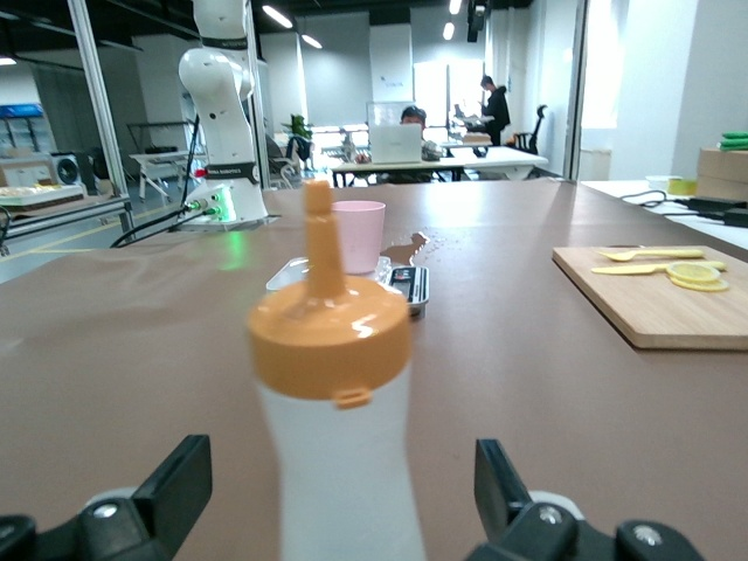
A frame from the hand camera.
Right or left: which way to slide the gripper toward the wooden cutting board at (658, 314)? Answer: Right.
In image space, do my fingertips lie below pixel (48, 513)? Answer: No.
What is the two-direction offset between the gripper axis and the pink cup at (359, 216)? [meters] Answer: 0.006 m left / 0.094 m up.
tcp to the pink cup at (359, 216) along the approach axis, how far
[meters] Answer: 0.390 m.
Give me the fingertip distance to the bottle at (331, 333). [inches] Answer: 2.4 in.
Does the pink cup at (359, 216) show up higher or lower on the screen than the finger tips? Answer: Higher.
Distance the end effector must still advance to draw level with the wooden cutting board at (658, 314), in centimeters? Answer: 30.1 cm.
